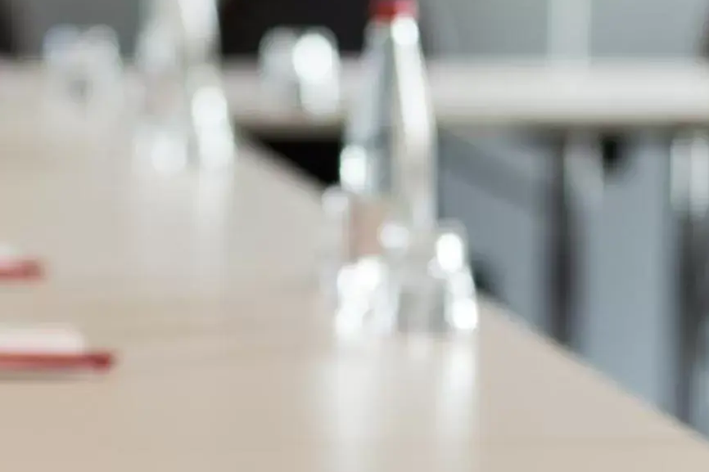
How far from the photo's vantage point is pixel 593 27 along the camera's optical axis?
923 cm

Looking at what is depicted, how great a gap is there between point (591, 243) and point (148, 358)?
245 inches

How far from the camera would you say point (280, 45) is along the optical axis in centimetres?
741

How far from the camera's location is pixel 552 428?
269cm

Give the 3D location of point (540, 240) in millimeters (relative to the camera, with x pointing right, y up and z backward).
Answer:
(455, -10, -9215)

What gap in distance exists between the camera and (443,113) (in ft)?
22.1

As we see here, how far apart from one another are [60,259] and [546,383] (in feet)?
3.27

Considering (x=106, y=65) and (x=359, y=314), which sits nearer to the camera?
(x=359, y=314)

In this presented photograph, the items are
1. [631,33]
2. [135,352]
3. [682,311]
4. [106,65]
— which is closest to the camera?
[135,352]

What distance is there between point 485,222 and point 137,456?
6716 mm

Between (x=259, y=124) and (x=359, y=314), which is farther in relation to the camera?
(x=259, y=124)

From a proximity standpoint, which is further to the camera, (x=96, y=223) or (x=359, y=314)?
(x=96, y=223)

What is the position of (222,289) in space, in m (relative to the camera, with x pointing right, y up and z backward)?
(-0.13, -0.05, -3.59)

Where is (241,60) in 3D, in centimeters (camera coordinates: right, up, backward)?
(-25, 39, -845)

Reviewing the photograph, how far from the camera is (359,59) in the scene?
27.5ft

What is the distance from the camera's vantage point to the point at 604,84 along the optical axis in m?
7.49

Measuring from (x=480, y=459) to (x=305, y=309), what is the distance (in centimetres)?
93

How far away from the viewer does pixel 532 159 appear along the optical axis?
9.30 meters

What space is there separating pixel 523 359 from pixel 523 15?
6.12 metres

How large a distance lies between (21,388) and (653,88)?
181 inches

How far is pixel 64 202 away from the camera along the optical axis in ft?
15.0

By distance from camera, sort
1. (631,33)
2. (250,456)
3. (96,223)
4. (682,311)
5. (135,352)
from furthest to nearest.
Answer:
(631,33) → (682,311) → (96,223) → (135,352) → (250,456)

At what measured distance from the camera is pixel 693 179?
7.75 meters
